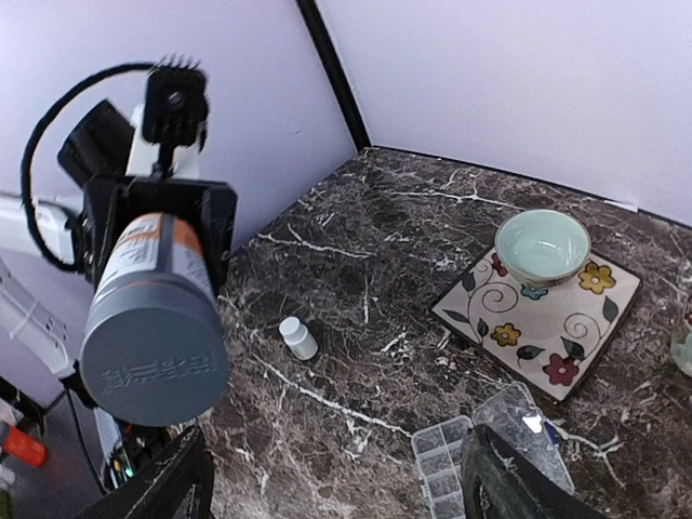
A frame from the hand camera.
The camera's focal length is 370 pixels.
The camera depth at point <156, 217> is 17.6 cm.
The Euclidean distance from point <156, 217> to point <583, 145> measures 60.4 cm.
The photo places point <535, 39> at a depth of 42.9 cm.
